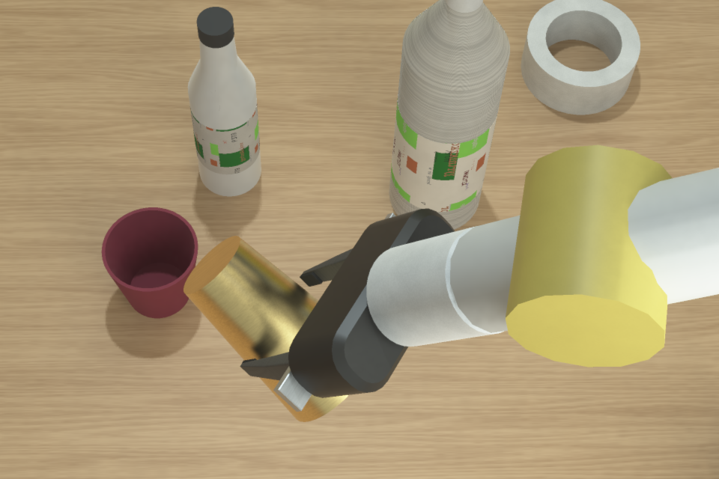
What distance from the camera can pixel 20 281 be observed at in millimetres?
1246

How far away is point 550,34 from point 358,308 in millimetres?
729

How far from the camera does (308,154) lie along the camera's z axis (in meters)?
1.322

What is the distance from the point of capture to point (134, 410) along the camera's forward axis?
1.187 metres

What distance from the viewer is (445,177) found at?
1.195 meters

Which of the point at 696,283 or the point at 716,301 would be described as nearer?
the point at 696,283

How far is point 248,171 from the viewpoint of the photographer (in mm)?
1270

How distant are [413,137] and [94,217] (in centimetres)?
32.8

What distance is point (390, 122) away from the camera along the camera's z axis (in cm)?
134.3

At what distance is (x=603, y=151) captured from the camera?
0.605 metres

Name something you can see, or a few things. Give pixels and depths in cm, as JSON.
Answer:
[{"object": "cup", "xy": [151, 259], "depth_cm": 124.9}]

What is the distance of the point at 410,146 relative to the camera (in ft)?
3.859

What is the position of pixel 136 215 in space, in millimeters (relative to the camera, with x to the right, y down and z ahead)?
(-198, -21, 1196)

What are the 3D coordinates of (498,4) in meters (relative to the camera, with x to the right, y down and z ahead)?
(0.146, -0.248, 1.420)

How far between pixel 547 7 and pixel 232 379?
49.5 cm

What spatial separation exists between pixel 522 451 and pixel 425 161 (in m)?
0.268

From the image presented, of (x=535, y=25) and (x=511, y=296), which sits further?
(x=535, y=25)

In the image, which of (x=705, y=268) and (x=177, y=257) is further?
(x=177, y=257)
